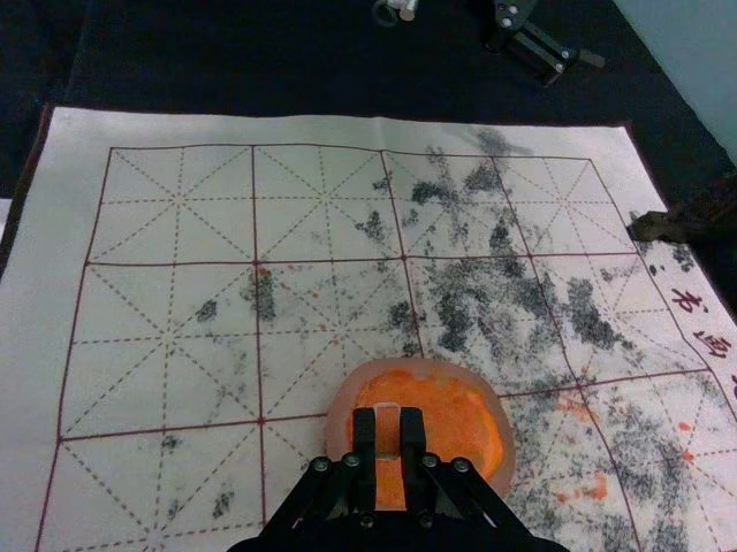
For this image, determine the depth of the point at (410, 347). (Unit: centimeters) 28.2
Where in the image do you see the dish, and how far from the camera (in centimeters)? (503, 461), 23.8 centimeters
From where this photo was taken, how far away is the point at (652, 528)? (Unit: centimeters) 25.0
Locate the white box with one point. no white box in this image
